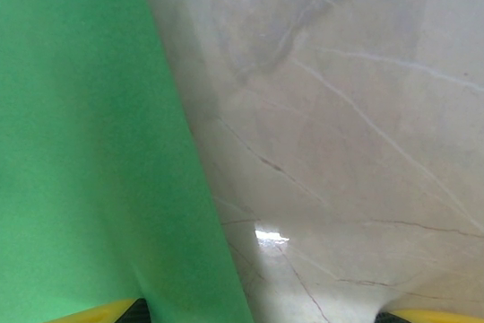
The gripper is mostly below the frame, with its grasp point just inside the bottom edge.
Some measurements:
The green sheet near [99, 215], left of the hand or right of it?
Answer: Left
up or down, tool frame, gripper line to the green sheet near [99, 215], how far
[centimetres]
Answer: 3.1 centimeters up
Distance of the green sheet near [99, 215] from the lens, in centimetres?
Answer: 7.9 centimeters
